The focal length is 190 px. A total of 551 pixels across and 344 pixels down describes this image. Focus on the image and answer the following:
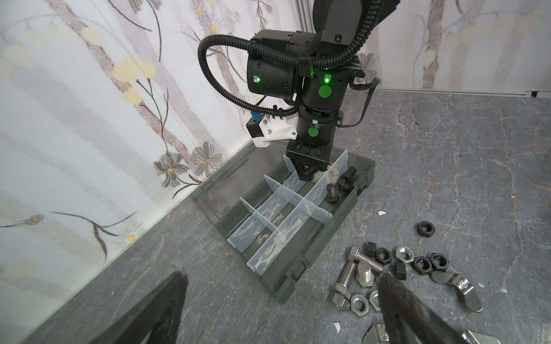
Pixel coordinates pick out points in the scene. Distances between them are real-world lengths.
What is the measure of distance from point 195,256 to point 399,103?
2.187 ft

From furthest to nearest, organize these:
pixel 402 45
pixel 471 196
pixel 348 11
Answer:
pixel 402 45, pixel 471 196, pixel 348 11

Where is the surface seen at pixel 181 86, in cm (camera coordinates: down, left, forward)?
(-22.0, 28.5, 54.2)

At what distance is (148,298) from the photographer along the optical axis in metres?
0.07

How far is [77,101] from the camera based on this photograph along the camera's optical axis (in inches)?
16.16

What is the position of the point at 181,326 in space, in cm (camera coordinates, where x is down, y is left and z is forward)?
(25.4, 17.4, 33.2)

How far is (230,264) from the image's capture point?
1.253 feet

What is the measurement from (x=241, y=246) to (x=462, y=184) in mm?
426

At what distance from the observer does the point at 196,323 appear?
0.33 metres

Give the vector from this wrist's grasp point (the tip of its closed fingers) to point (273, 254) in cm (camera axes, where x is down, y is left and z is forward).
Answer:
(9.4, 1.5, 25.4)

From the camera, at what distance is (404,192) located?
371 mm

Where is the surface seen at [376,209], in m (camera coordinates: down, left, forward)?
(0.070, -0.181, 0.367)

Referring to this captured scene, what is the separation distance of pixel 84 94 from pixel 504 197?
32.38 inches

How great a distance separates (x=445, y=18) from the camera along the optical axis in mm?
518

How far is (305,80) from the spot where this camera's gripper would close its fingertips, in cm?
20.8

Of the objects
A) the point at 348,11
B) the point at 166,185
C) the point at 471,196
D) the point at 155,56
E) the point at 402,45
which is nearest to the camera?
the point at 348,11

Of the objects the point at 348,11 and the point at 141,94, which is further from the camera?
the point at 141,94

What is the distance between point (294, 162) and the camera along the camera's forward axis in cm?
32.6

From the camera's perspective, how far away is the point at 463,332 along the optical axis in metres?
0.23

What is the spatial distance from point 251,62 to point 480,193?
42.1 cm

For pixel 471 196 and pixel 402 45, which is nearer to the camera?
pixel 471 196

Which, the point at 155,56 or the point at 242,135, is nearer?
the point at 155,56

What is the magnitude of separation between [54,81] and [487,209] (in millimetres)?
820

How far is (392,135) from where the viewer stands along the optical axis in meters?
0.49

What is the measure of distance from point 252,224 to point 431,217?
31.8cm

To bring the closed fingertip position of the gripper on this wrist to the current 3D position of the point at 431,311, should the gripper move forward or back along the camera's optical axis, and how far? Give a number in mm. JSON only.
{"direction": "back", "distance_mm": 25}

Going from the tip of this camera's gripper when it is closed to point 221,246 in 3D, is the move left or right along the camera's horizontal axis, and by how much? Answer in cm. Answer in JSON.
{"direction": "left", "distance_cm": 13.0}
